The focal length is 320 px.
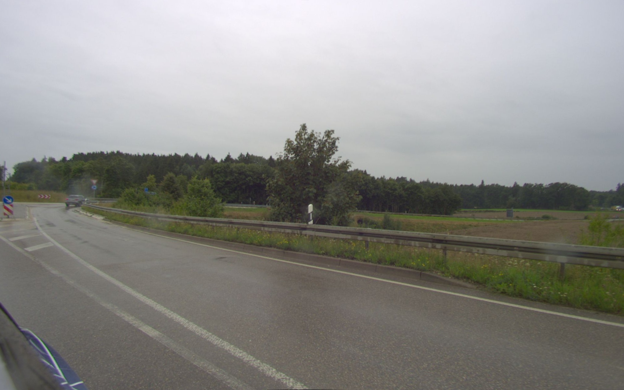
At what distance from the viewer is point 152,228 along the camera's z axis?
17.0 meters

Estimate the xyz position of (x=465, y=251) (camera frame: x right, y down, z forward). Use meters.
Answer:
(3.42, 1.21, 6.99)

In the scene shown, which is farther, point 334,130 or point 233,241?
point 334,130

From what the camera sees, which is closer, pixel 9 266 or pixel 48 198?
pixel 9 266

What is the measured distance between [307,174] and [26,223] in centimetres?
1955

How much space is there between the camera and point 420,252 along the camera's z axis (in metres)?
13.7

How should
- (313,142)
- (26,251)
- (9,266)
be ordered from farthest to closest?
(313,142) → (26,251) → (9,266)

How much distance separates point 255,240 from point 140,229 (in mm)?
10601

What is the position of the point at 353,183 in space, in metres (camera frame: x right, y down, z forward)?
(2.13, -0.45, 14.95)

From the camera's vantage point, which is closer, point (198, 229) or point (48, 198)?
point (198, 229)

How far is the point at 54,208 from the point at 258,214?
125 ft

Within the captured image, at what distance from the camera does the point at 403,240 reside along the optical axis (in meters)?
7.14

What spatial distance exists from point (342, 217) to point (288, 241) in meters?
5.46

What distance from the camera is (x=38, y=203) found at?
5071cm

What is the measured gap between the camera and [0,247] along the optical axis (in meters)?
10.4

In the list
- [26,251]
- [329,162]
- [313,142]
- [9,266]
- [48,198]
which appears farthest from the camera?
[48,198]

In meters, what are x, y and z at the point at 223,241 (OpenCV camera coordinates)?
(-2.98, 1.65, 11.48)

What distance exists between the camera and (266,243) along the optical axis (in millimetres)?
10128

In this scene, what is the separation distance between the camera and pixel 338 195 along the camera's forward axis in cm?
1536

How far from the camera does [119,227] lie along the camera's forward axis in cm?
1909

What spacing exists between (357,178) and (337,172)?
3.13 feet

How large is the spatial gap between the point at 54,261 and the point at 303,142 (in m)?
9.92

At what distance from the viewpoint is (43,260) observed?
7.99 meters
